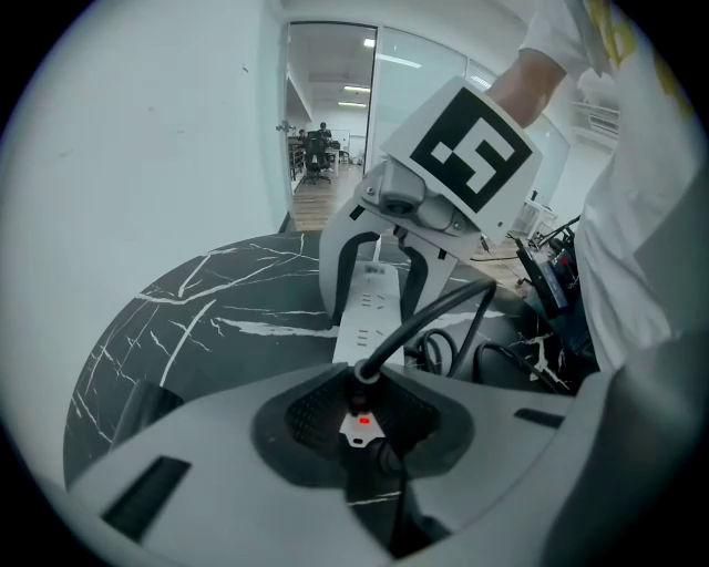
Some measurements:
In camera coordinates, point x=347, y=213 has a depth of 11.9 centimetres.
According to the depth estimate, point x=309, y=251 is 26.6 centimetres from the camera.
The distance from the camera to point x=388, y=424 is 7.4 centimetres.
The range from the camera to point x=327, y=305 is 14.7 centimetres.
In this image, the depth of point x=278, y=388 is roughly 5.8 centimetres.
